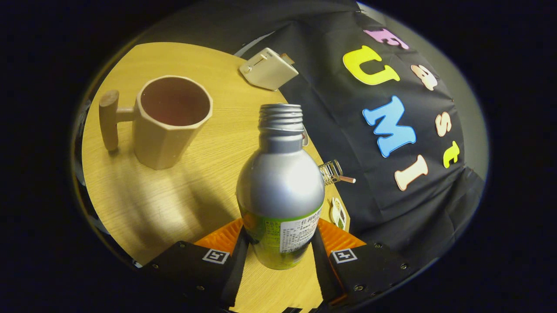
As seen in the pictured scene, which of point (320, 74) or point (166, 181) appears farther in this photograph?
point (320, 74)

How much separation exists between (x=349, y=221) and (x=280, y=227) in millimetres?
768

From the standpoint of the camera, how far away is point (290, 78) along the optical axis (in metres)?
0.554

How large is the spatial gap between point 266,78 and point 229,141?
38.2 cm

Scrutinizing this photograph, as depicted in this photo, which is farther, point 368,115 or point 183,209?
point 368,115

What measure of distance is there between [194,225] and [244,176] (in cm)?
17.1

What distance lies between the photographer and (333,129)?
75.0 centimetres

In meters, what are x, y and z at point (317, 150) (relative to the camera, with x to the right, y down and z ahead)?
(0.211, -0.079, 0.825)

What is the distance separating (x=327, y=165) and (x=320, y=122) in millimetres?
390

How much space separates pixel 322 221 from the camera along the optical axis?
0.129 m

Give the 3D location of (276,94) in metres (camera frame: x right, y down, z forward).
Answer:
(-0.031, -0.380, 0.630)

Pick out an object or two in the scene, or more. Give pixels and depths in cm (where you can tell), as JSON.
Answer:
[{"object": "uncapped aluminium bottle", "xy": [280, 182], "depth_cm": 7.7}, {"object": "cup", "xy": [167, 124]}]

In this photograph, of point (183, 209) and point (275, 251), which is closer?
point (275, 251)

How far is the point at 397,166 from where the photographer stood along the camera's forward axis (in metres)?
0.639

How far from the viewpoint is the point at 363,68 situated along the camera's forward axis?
53.8cm

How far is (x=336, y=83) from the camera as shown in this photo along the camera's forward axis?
647 mm

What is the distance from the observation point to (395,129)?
23.43 inches

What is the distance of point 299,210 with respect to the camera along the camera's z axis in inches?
3.11
